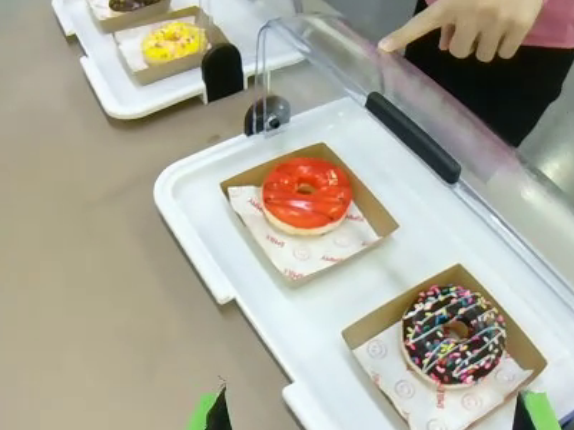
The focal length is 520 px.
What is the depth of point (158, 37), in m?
0.654
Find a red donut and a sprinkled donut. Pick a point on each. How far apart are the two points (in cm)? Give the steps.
Red donut: at (305, 191), depth ≈ 52.9 cm
Sprinkled donut: at (454, 334), depth ≈ 45.0 cm
Offset across the image ≈ 19.6 cm
Depth offset = 52.9 - 45.0 = 7.9 cm
Total distance = √(offset across the image² + depth offset²) = √(19.6² + 7.9²) = 21.1 cm
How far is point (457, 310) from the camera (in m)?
0.459
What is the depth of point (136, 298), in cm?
46.9
